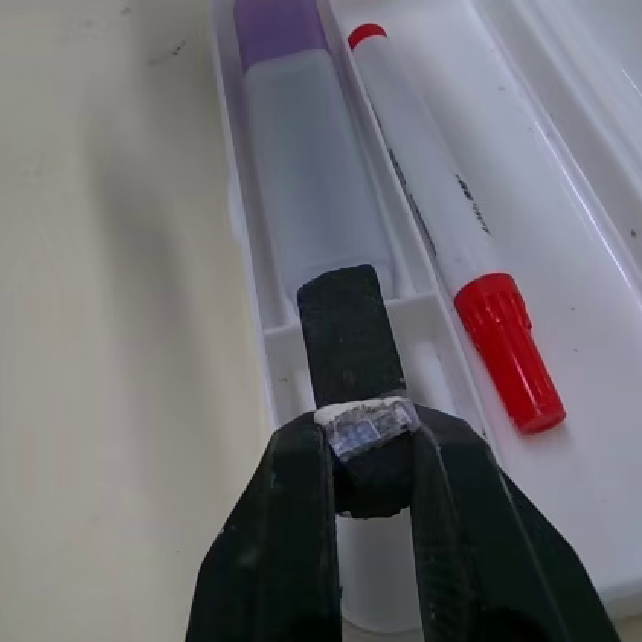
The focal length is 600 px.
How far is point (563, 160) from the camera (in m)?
0.158
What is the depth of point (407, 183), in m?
0.153
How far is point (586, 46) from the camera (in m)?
0.171
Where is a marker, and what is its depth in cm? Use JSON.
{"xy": [488, 301], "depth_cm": 12.8}
